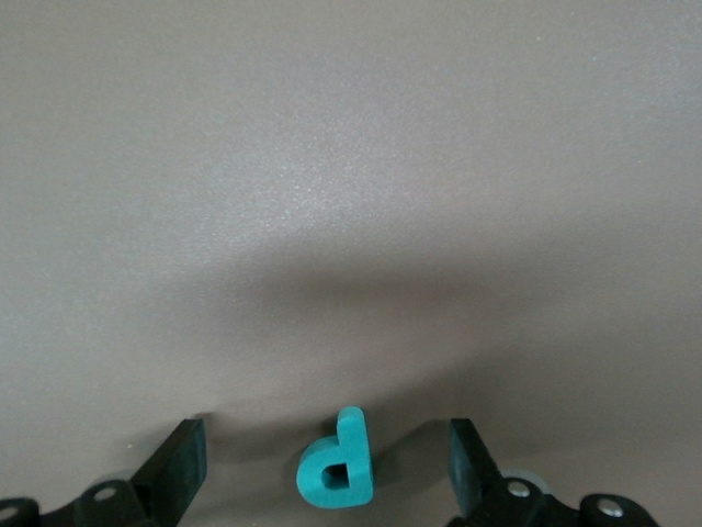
| range to pixel column 373, row 450 | 14.8 cm |
| camera depth of pixel column 544, row 428 | 14.8 cm |
| pixel column 427, row 182 depth value | 14.3 cm |
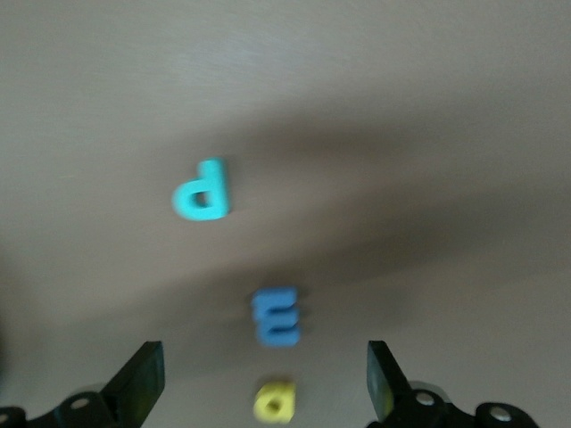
| range to pixel column 278, row 354 | 21.7 cm |
| camera depth of pixel column 454, row 267 | 19.6 cm |
| pixel column 113, row 322 depth value | 21.1 cm |
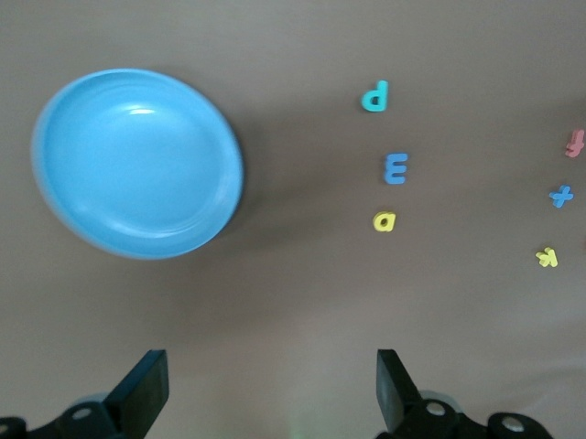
| range to pixel column 434, row 173 | 42.8 cm |
| camera depth of pixel column 79, row 277 | 42.3 cm |
| pixel column 70, row 186 depth value | 36.7 cm |
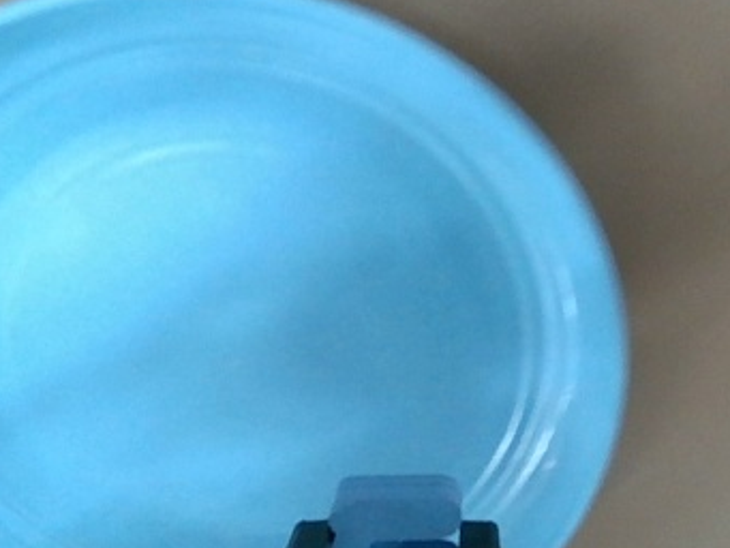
| range to pixel column 502, row 349 | 21.7 cm |
| camera depth of pixel column 225, row 101 | 19.4 cm |
| pixel column 110, row 439 depth value | 22.9 cm |
